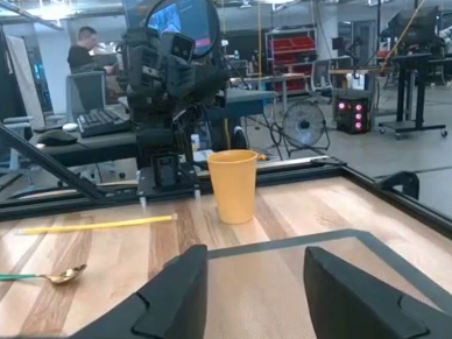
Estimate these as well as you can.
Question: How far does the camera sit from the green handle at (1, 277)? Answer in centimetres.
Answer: 49.9

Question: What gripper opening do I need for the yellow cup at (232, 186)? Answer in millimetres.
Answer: 63

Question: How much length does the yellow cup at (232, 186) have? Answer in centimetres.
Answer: 11.7

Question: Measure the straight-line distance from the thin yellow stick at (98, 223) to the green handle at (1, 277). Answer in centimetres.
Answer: 18.7

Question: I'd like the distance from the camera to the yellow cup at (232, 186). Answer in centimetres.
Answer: 58.0

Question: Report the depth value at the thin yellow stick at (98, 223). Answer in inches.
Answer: 25.9

